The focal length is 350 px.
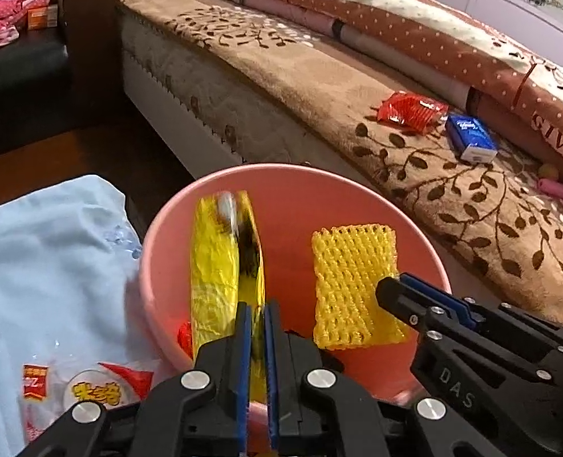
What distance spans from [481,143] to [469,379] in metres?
0.41

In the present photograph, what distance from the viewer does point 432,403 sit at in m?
0.07

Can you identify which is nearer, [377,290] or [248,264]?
[248,264]

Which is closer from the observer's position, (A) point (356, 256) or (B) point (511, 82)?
(A) point (356, 256)

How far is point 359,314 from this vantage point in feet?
0.65

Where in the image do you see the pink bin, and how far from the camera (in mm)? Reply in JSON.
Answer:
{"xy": [376, 202], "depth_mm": 308}

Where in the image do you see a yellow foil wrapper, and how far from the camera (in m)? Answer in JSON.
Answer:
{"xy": [225, 262], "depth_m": 0.140}

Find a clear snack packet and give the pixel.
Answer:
(80, 393)

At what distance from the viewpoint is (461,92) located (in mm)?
523

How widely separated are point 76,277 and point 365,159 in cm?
35.9

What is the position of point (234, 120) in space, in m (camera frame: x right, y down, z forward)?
(-0.092, -0.213, 0.666)

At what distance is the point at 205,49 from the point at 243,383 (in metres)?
0.71

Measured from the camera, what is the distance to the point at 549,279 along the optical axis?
1.010 ft

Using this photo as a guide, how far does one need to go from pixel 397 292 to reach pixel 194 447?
5.87 inches

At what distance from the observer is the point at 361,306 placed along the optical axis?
20.1 centimetres

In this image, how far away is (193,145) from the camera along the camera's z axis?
2.793 feet

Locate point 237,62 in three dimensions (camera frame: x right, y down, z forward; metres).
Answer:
(-0.078, -0.304, 0.589)

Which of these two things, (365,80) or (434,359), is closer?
(434,359)

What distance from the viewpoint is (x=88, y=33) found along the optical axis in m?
0.92

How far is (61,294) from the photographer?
0.22 metres
